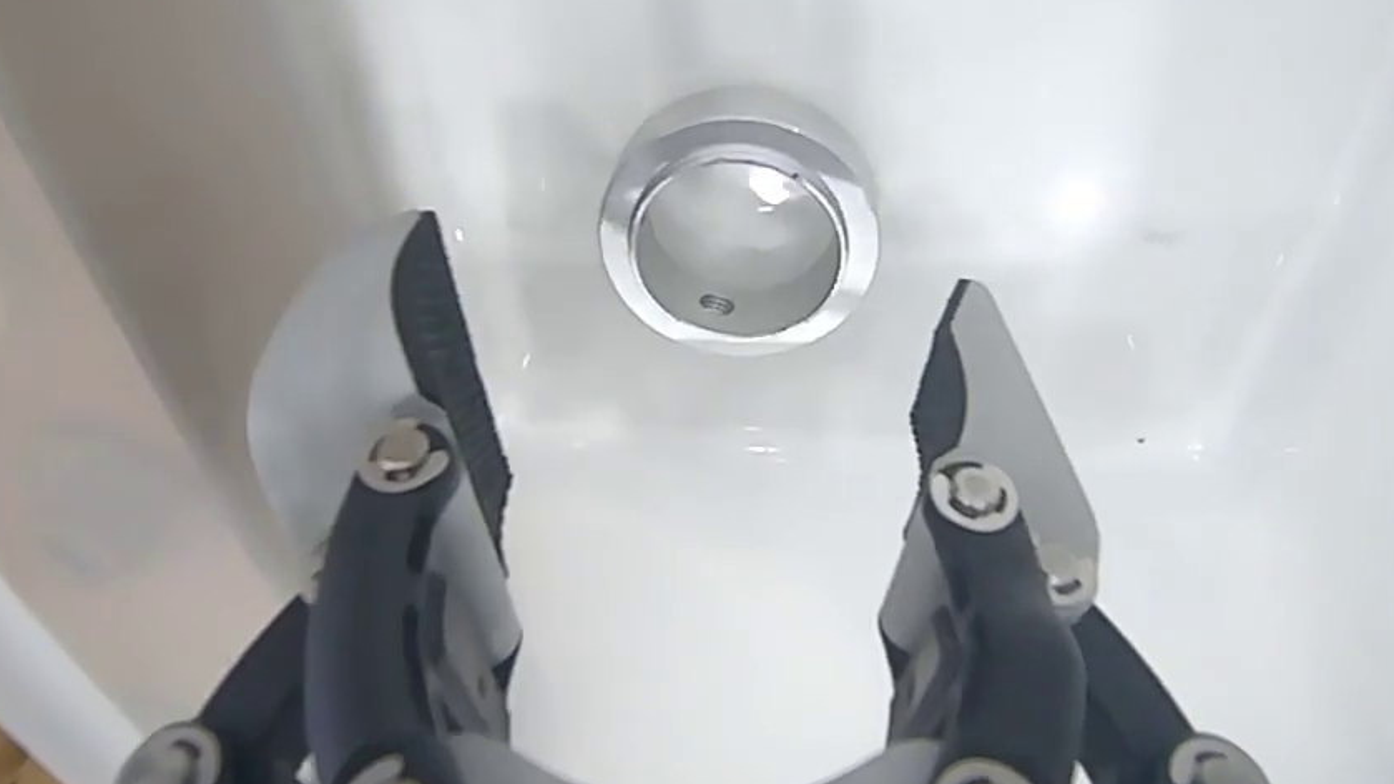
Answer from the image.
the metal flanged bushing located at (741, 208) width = 0.046 metres
